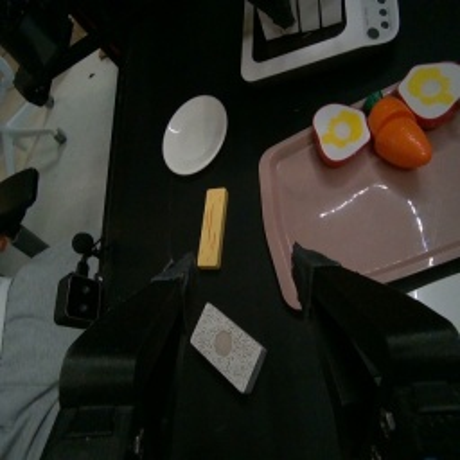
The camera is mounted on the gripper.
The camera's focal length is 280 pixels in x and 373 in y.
depth at the white plate located at column 194, row 135 - 41.6 cm
further back: the tan block located at column 216, row 229 or the white sushi roll located at column 230, row 347 - the tan block
the tan block located at column 216, row 229 aperture needed - 2.8 cm
